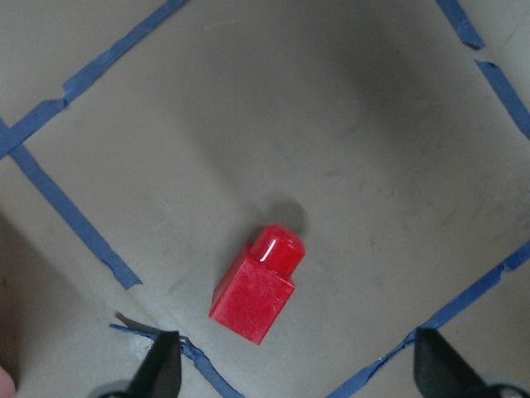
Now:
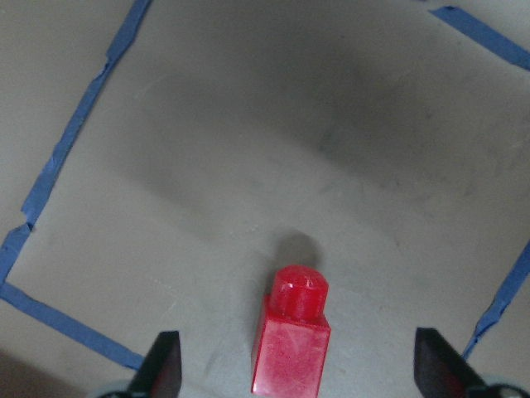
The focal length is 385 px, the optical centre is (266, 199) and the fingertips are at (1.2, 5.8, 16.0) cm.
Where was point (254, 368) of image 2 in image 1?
[218, 297]
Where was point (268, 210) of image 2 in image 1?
[277, 172]
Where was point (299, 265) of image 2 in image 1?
[285, 228]
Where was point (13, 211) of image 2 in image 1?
[55, 83]
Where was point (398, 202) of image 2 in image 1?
[387, 209]
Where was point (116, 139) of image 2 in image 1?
[172, 58]
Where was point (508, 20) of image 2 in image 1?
out of view
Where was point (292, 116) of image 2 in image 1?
[329, 101]
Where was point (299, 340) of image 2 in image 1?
[266, 287]
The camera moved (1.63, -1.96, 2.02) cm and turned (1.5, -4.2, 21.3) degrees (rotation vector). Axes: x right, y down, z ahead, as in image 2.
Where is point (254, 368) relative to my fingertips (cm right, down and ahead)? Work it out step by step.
In image 1: (218, 297)
Lens distortion: small
Without the rotation = (218, 297) rotated by (-1.5, 4.2, -21.3) degrees = (286, 313)
Shift in y = 313 - 368 = -55 px
Pixels from centre = 313 - 199 = 114 px
Depth = (focal length * move down - pixels from centre * move ahead) / shift = (385 * (-1.96) - 114 * 2.02) / (-55) = (-754.6 - 230.28) / (-55) = -984.88 / (-55) = 17.9 cm
Right of the camera = (x - centre x) * depth / focal length = (254 - 266) * 17.9 / 385 = -0.6 cm
Down from the camera = (y - centre y) * depth / focal length = (368 - 199) * 17.9 / 385 = 7.9 cm
Offset = (right, down, depth) - fingertips = (-0.6, 7.9, 17.9) - (1.2, 5.8, 16.0) = (-1.8, 2.1, 1.9) cm
Between the fingers? no
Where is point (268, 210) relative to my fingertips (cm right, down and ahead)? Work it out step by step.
In image 1: (277, 172)
Lens distortion: small
Without the rotation = (277, 172) rotated by (-1.5, 4.2, -21.3) degrees = (296, 174)
Shift in y = 174 - 210 = -36 px
Pixels from centre = 174 - 199 = -25 px
Depth = (focal length * move down - pixels from centre * move ahead) / shift = (385 * (-1.96) - (-25) * 2.02) / (-36) = (-754.6 - (-50.5)) / (-36) = -704.1 / (-36) = 19.6 cm
Right of the camera = (x - centre x) * depth / focal length = (268 - 266) * 19.6 / 385 = 0.1 cm
Down from the camera = (y - centre y) * depth / focal length = (210 - 199) * 19.6 / 385 = 0.6 cm
Offset = (right, down, depth) - fingertips = (0.1, 0.6, 19.6) - (1.2, 5.8, 16.0) = (-1.1, -5.2, 3.6) cm
Between the fingers? no
